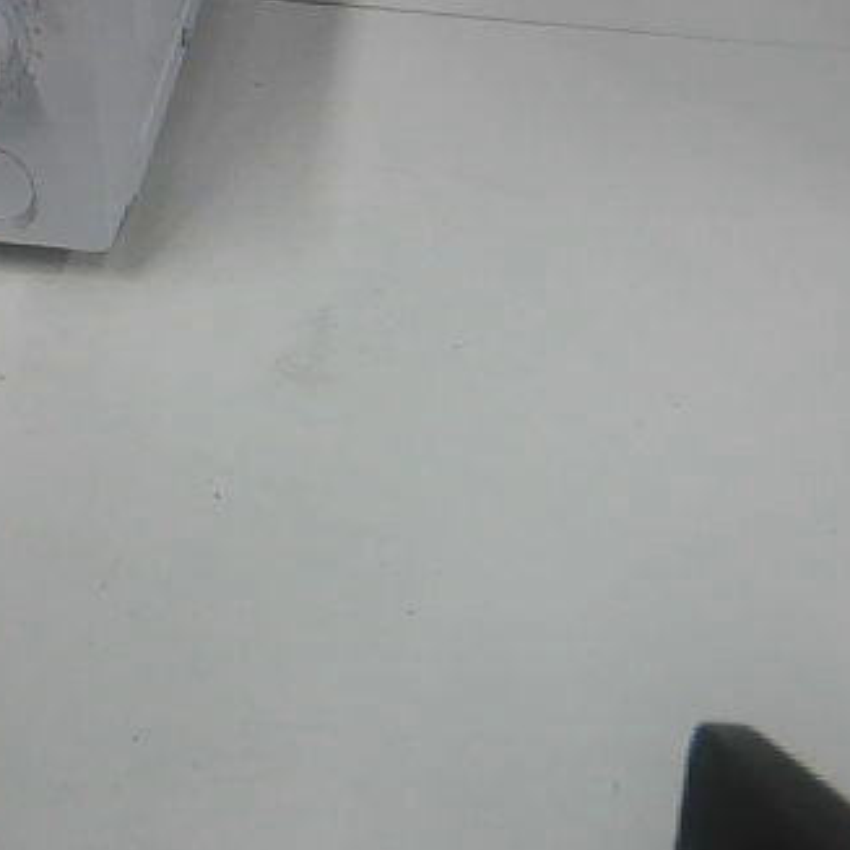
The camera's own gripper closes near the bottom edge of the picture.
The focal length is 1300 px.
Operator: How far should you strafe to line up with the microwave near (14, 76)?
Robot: Left by 108 millimeters.
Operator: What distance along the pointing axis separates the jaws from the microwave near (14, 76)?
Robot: 389 millimeters.
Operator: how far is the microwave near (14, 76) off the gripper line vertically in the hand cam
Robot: Up by 37 millimeters.
